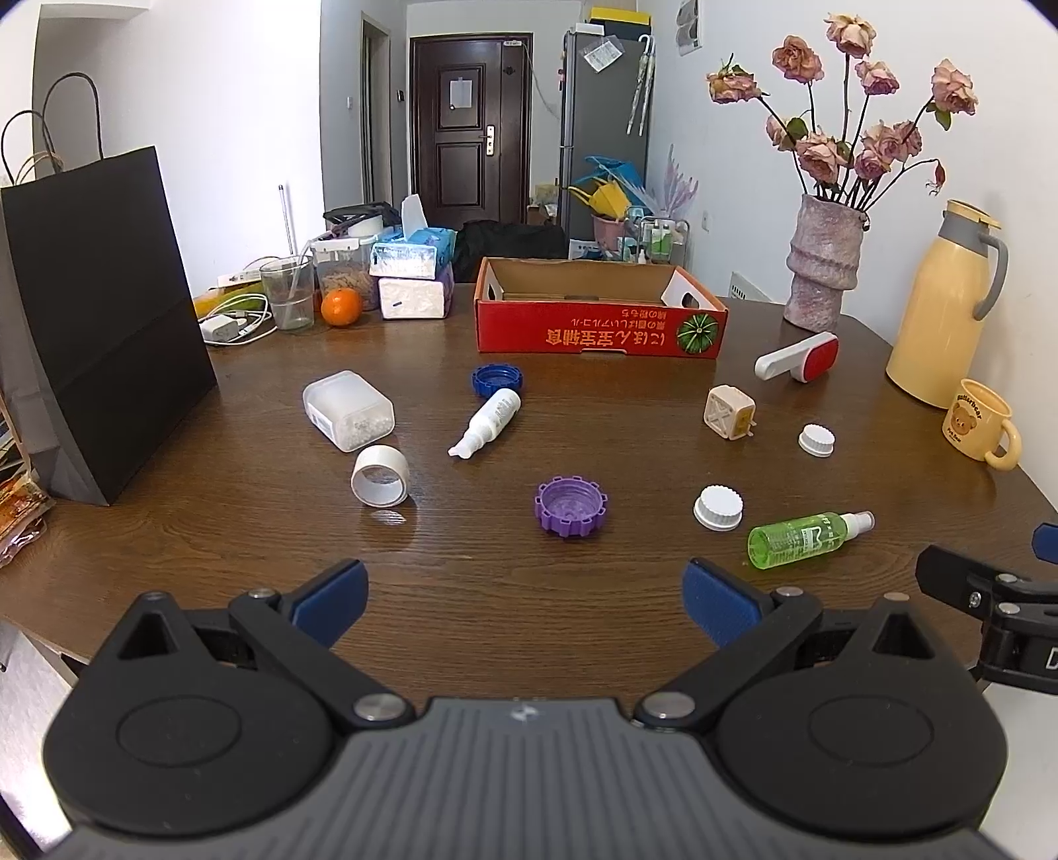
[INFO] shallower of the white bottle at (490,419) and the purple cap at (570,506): purple cap
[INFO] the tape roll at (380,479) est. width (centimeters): 4.6
